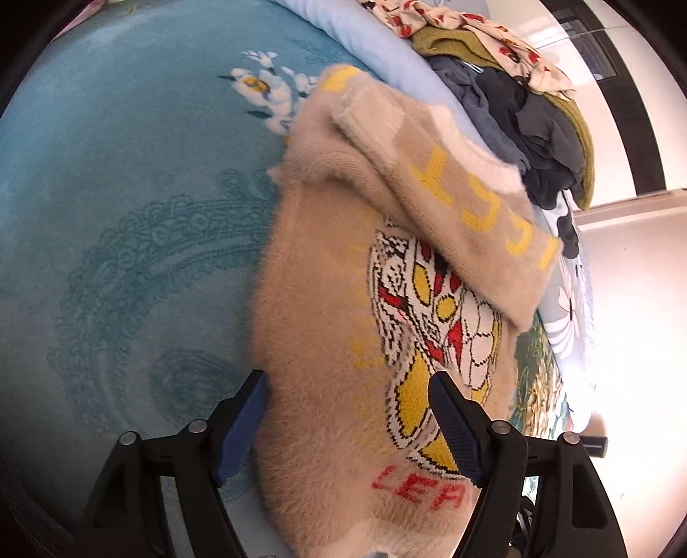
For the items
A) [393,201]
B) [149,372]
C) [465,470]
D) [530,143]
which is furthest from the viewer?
[530,143]

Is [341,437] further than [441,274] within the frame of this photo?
No

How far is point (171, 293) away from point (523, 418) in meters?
0.47

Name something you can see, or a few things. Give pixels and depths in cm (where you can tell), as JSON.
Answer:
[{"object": "light blue duvet", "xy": [386, 56]}, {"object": "fuzzy beige sweater", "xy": [326, 326], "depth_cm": 13.5}, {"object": "teal blanket", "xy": [128, 214], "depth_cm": 10.4}]

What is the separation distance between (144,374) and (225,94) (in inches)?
7.93

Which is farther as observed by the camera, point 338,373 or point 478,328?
point 478,328

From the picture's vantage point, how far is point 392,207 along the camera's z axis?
176mm

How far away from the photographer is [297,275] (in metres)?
0.14

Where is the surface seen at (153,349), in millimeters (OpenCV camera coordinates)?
(-100, 25, 108)

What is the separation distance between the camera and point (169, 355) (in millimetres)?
112

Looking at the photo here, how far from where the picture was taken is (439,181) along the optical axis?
0.19 meters

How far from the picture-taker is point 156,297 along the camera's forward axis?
112 millimetres

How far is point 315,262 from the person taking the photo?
0.15 metres

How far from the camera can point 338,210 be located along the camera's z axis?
16.1 centimetres

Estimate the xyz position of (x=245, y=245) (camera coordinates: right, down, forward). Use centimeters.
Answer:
(-5.9, -3.3, 14.3)

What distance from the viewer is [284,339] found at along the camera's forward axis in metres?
0.13

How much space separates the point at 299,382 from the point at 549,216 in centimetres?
53.3

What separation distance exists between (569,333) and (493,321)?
333 mm
